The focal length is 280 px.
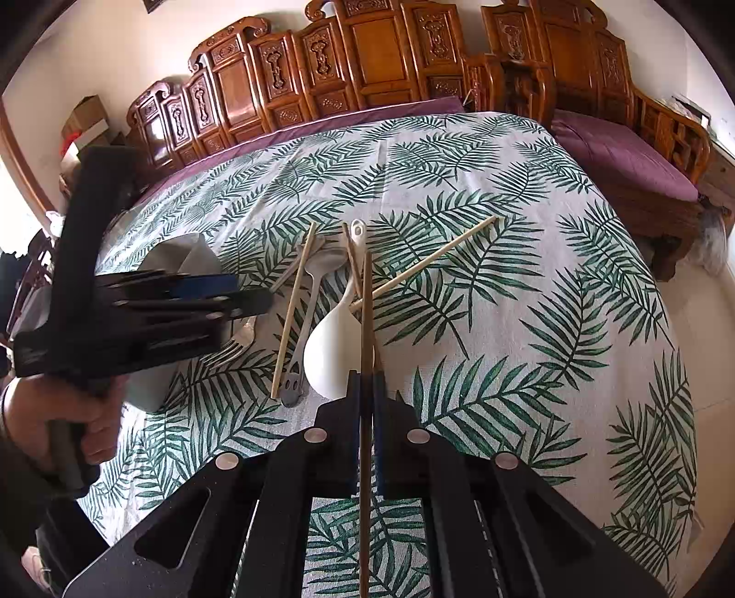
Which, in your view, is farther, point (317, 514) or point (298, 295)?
point (298, 295)

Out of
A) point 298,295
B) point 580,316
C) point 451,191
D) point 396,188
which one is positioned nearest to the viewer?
point 580,316

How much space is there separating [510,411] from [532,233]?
178 millimetres

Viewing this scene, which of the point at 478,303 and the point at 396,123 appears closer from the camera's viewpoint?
the point at 478,303

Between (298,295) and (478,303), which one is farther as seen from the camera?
(298,295)

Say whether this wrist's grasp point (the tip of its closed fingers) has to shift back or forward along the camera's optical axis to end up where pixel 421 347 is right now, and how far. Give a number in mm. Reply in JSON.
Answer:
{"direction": "forward", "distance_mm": 71}

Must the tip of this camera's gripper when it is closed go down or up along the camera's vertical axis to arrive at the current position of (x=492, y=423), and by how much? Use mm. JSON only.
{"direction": "down", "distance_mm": 35}

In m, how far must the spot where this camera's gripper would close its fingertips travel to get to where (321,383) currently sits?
0.068

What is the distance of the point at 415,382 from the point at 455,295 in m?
0.080

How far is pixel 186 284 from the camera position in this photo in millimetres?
184

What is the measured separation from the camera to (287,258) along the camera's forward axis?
0.294 m

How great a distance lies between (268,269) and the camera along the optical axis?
29.1 cm

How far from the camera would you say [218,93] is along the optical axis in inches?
38.27

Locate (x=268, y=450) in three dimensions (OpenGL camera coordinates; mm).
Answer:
(-70, -101, -178)

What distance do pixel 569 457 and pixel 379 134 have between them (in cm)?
54.2

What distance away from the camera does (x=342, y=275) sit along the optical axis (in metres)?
0.259

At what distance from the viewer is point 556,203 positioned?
257mm

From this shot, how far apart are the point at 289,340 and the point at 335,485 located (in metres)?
0.174

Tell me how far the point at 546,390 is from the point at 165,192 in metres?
0.997

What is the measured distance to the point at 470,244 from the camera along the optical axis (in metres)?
0.247

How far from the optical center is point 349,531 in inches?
5.33

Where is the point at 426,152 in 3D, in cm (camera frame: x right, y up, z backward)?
(9.2, 23.9, -37.4)

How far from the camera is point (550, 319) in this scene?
0.185m

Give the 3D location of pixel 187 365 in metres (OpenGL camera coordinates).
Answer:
(-0.180, -0.056, -0.240)

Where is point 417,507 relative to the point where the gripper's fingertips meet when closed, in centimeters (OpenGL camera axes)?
(3.0, -8.1, -0.9)

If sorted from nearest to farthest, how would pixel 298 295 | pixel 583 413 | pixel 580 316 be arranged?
pixel 583 413
pixel 580 316
pixel 298 295

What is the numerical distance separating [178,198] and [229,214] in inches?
13.42
